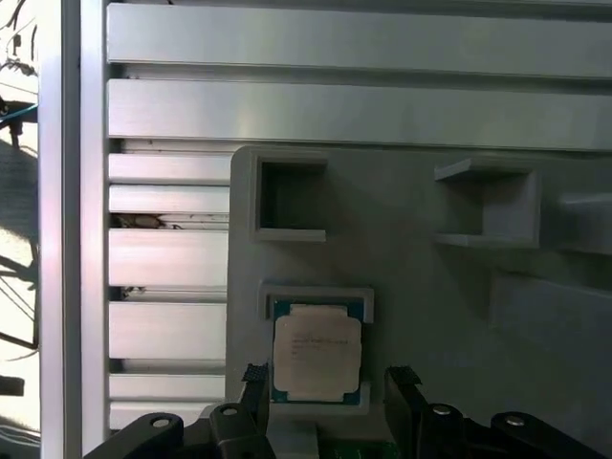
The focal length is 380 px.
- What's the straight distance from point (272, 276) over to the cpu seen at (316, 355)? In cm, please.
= 4.5
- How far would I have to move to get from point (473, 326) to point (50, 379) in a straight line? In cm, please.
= 23.1
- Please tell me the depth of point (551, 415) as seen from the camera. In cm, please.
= 20.8
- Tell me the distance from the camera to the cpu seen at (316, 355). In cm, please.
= 18.6
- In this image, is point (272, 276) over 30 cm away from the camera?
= no
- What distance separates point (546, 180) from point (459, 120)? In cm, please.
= 5.6
